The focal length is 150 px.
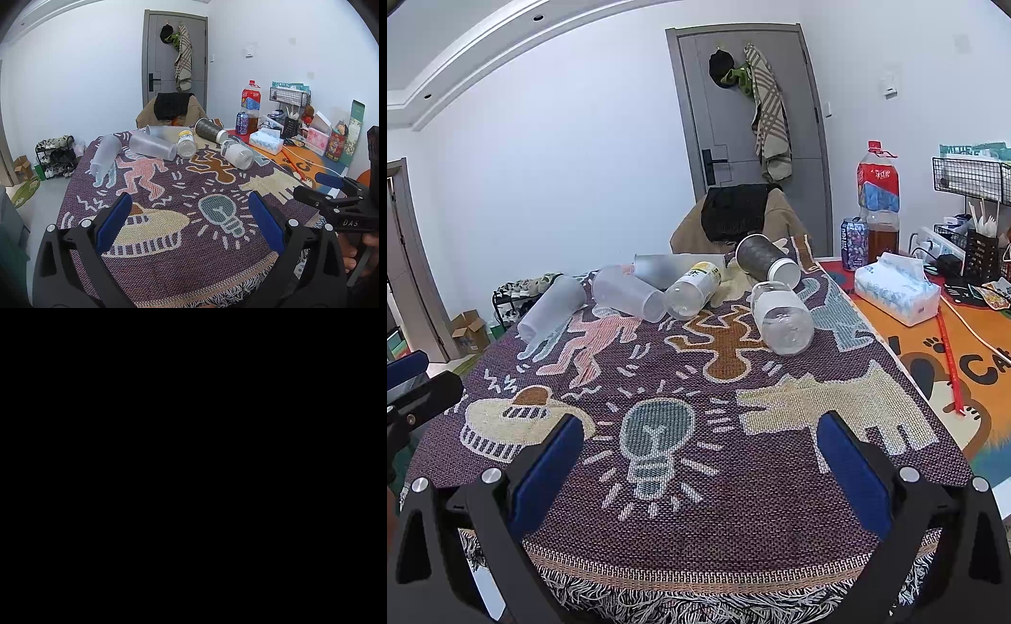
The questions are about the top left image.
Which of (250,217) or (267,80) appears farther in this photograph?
(267,80)

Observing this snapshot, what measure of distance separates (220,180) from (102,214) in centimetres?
34.6

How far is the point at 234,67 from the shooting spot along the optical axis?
4.305 ft

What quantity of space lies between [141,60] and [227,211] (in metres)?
1.850

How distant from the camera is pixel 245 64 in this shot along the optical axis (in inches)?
45.42

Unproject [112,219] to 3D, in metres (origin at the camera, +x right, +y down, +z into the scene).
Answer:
(-0.049, 0.043, 0.076)

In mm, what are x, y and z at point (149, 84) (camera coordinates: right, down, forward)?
(-498, -850, 1648)

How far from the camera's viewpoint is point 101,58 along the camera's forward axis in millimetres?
1252

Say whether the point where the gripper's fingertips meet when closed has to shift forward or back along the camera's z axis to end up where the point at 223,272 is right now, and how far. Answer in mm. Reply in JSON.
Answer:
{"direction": "forward", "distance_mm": 36}

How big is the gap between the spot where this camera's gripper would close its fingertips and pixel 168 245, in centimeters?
15.8

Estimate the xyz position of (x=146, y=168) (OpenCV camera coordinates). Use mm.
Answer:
(-133, 49, 436)

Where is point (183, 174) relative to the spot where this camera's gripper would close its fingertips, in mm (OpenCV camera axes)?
(-18, 29, 281)

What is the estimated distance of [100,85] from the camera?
55.25 inches

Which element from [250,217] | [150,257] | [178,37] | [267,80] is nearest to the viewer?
[150,257]

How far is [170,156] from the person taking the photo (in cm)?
46.6

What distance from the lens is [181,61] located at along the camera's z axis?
5.048ft

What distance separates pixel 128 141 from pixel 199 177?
14.45 inches

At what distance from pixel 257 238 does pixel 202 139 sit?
492mm

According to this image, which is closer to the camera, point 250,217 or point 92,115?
point 250,217

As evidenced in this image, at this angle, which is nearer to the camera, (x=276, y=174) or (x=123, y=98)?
(x=276, y=174)

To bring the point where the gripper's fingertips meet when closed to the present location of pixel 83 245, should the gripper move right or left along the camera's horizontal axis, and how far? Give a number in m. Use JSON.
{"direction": "left", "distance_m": 0.053}

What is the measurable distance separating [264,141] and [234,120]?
1.043 metres

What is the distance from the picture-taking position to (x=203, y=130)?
63.1cm

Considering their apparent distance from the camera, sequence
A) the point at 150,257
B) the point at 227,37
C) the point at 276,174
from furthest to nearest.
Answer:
the point at 227,37 > the point at 276,174 > the point at 150,257

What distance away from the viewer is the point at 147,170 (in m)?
0.424

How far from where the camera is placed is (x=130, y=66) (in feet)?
4.780

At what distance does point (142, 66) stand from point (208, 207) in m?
1.791
